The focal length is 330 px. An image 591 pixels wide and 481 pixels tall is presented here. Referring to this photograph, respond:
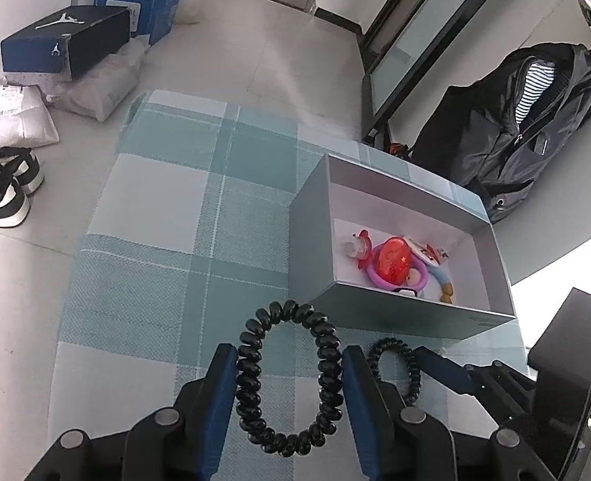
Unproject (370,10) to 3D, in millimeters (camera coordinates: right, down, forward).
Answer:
(528, -1627, 1827)

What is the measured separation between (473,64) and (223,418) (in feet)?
3.203

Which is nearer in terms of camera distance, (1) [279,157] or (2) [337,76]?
(1) [279,157]

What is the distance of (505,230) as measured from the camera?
54.8 centimetres

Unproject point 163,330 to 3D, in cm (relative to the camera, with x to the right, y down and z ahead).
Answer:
(-7.6, 5.1, 17.1)

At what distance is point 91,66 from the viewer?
656 mm

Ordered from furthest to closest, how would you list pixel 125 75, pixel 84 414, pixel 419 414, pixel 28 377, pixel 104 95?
pixel 125 75, pixel 104 95, pixel 28 377, pixel 84 414, pixel 419 414

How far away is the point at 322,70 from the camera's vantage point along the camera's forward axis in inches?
54.97

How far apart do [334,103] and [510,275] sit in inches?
39.08

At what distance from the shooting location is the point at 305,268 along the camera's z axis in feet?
0.659

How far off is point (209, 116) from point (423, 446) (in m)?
0.291

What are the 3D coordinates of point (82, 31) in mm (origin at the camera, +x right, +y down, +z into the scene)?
(-509, -533, 547)

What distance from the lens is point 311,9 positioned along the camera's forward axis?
187.7 centimetres

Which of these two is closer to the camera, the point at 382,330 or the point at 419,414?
the point at 419,414

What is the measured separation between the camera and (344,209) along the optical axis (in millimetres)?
258

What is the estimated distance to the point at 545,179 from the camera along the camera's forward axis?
46.3 cm

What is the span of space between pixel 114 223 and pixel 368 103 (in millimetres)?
1307

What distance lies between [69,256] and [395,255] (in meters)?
0.611

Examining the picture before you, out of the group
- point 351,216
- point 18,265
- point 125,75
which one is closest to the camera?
point 351,216

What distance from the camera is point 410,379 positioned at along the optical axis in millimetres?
222

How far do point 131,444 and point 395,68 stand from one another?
1365mm

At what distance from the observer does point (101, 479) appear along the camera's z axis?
5.3 cm

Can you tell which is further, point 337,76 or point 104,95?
point 337,76
